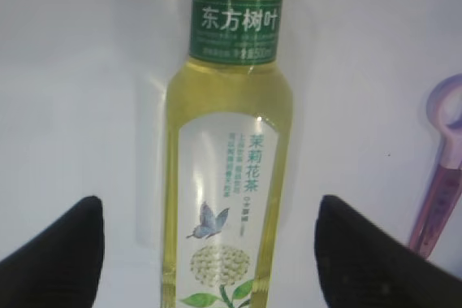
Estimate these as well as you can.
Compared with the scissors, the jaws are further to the left in the image.
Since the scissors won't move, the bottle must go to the right in the image to meet it.
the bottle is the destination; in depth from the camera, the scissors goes closer
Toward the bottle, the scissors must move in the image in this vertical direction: up.
